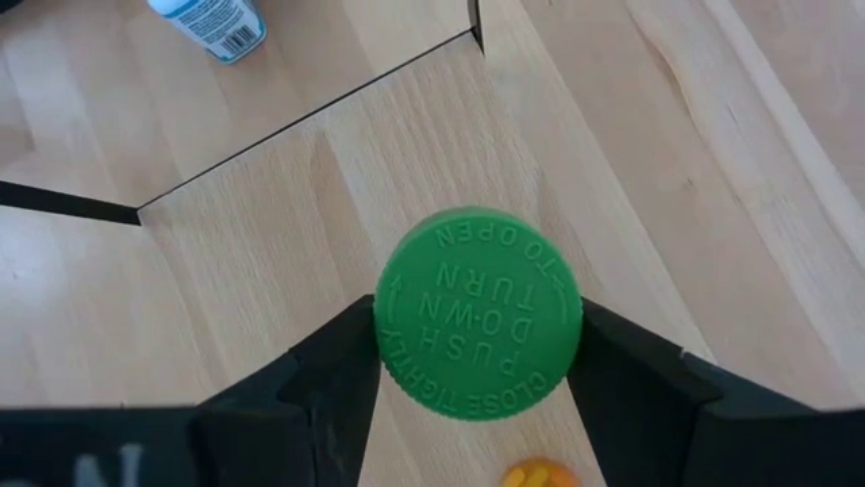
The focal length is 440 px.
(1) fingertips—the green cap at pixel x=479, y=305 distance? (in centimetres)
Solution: roughly 1.8 centimetres
